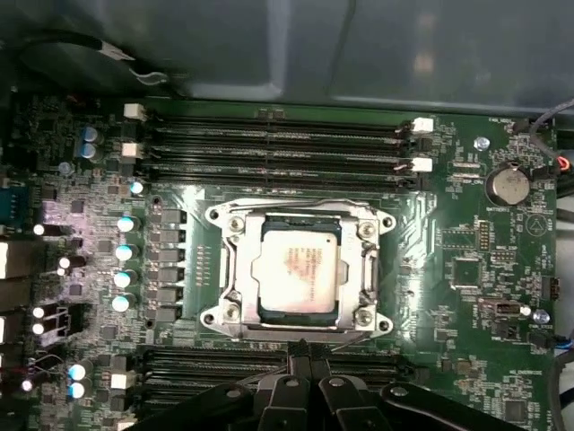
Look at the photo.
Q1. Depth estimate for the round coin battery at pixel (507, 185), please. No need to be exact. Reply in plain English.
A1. I'd say 19 centimeters.

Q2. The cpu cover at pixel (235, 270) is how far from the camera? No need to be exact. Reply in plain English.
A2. It's 19 centimeters away.

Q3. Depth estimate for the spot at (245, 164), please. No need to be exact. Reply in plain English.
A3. Approximately 19 centimeters.

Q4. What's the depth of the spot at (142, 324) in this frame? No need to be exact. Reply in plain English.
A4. Roughly 19 centimeters from the viewpoint.

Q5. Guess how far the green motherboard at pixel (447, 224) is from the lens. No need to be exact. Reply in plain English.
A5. The camera is 20 centimeters from the green motherboard at pixel (447, 224).

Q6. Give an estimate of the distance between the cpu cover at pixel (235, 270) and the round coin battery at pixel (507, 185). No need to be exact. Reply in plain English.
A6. About 15 centimeters.

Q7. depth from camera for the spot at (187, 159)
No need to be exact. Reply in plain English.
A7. Around 19 centimeters.

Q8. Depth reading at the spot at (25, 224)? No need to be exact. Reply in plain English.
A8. That's 19 centimeters.

